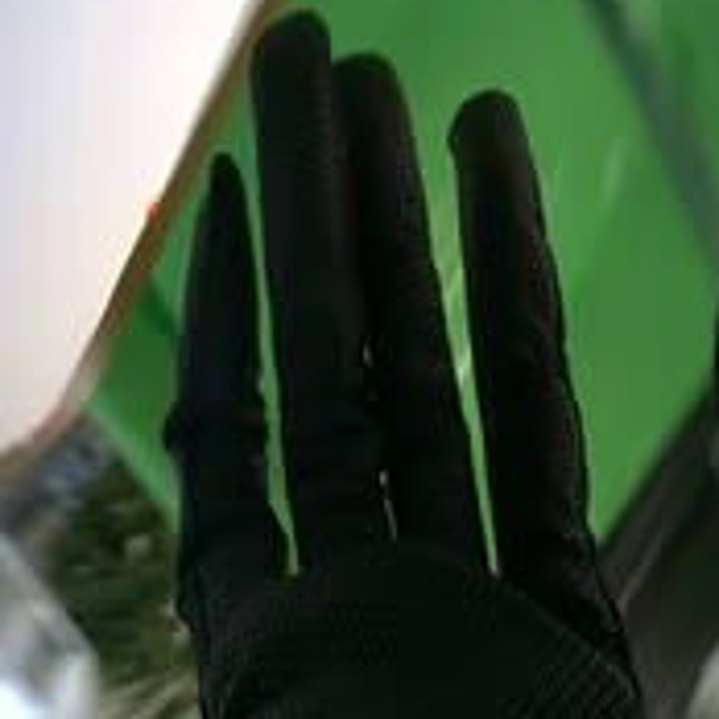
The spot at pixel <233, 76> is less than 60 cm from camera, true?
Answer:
Yes
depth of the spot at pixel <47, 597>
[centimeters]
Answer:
233.5 cm.
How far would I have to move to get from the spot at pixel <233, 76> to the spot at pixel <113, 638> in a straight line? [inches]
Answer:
Around 102.9 in.
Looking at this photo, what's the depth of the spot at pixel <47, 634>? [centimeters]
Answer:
Close to 227.7 cm.
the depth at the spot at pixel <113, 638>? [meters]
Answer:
The depth is 2.537 m.
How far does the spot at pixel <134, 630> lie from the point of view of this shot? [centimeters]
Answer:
Estimated at 256.3 cm.
